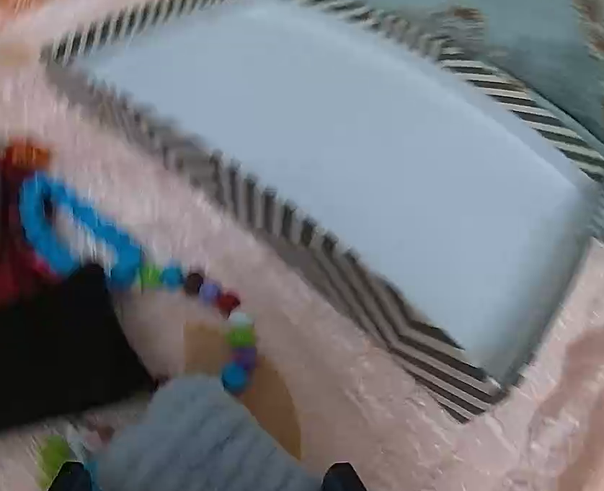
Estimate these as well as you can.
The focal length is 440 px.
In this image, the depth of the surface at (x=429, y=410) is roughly 162mm.
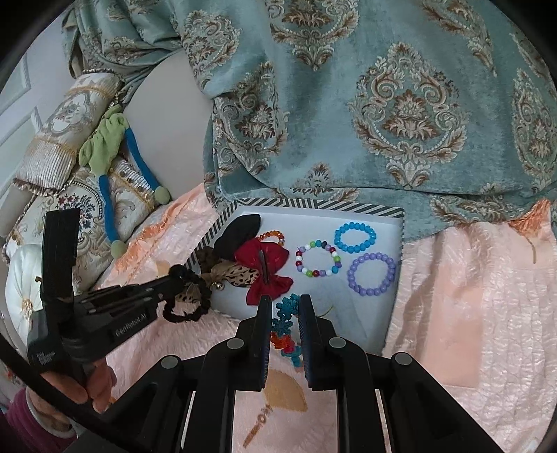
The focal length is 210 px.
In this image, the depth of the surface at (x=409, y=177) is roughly 302mm.
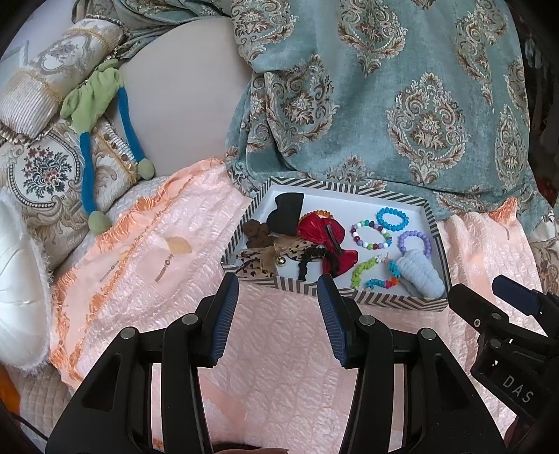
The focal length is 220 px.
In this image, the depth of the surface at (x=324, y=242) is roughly 322mm.
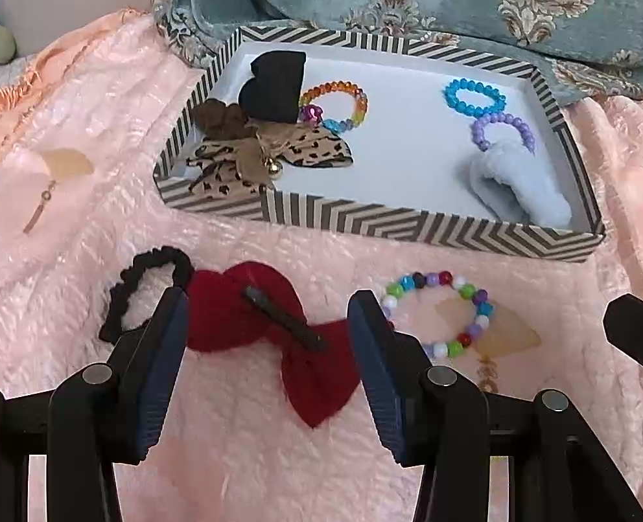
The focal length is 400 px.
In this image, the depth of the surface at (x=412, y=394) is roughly 78mm.
